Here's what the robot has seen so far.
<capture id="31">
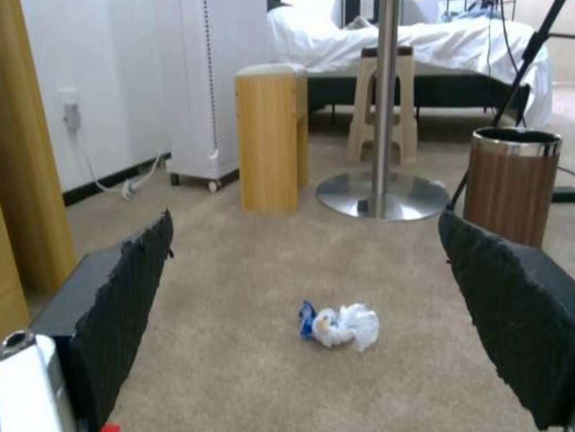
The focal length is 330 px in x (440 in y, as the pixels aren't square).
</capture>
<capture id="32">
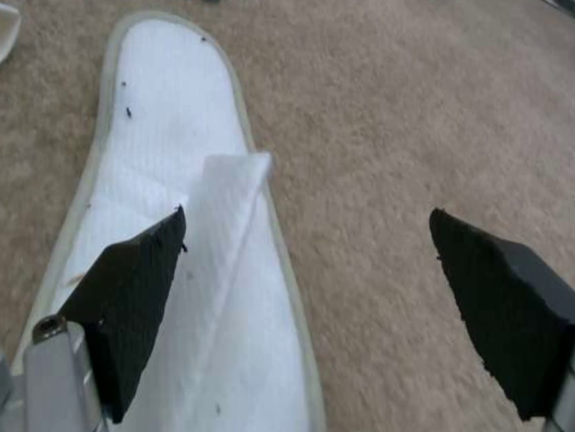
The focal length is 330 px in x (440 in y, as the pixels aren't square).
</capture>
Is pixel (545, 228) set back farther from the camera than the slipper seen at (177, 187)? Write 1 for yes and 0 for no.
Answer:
1
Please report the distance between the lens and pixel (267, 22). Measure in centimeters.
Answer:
34.3 cm
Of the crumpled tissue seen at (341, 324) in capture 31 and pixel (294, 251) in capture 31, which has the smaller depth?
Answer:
The crumpled tissue seen at (341, 324) in capture 31
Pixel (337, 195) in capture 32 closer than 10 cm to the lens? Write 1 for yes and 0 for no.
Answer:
0
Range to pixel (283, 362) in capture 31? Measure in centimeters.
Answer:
62.9 cm
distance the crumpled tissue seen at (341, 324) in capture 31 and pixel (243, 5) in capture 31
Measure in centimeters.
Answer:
121.4 cm
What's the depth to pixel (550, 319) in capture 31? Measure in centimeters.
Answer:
7.8 cm
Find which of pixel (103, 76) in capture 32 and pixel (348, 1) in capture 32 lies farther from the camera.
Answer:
Pixel (348, 1) in capture 32
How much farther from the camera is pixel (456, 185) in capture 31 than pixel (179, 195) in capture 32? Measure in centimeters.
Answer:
123.2 cm
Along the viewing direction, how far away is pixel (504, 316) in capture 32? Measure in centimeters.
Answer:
9.1 cm
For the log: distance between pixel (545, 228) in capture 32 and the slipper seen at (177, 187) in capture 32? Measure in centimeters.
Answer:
35.1 cm
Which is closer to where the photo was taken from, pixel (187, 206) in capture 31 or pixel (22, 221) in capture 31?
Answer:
Pixel (22, 221) in capture 31
